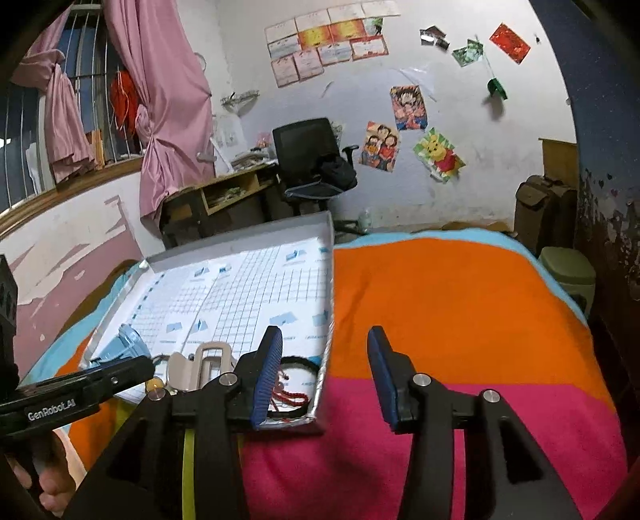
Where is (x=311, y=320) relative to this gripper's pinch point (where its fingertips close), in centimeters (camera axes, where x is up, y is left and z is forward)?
(-0.6, 0.9, 7.7)

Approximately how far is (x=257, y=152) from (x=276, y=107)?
0.52 m

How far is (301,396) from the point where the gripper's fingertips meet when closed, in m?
0.06

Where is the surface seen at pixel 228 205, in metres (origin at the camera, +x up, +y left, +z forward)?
(0.331, 0.473, 1.158)

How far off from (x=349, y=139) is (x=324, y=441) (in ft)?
6.38

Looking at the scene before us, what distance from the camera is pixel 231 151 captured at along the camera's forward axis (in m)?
1.73

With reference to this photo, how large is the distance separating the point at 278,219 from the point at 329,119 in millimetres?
973

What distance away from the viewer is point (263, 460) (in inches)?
5.16

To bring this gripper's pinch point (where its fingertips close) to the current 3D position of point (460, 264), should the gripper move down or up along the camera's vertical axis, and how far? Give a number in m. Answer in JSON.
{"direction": "up", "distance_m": 0.043}

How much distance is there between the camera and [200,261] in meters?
0.34

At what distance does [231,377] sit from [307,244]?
0.24m

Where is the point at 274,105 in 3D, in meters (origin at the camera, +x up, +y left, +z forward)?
(1.373, 0.393, 1.686)

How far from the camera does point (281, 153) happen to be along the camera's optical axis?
5.258 feet

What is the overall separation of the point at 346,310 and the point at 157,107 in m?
1.57

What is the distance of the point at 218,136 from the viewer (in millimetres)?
1575

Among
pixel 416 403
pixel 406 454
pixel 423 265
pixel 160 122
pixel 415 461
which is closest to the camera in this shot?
pixel 415 461

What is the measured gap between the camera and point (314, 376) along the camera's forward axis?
0.16m

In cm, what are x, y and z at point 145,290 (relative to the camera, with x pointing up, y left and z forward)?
(-3.2, 29.1, 33.0)

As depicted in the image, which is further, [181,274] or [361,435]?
[181,274]

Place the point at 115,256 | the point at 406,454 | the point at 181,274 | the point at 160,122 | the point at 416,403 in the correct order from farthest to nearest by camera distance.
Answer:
the point at 160,122, the point at 115,256, the point at 181,274, the point at 406,454, the point at 416,403

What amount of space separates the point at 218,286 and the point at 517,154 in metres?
2.21

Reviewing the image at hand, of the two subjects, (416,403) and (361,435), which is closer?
(416,403)

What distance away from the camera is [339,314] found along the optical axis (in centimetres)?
22.2

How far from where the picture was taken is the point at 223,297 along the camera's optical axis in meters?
0.26

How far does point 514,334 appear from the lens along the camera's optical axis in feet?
0.49

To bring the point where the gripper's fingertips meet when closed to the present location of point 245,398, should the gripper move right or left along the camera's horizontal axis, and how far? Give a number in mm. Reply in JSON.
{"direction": "left", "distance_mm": 26}

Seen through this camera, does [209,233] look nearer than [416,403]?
No
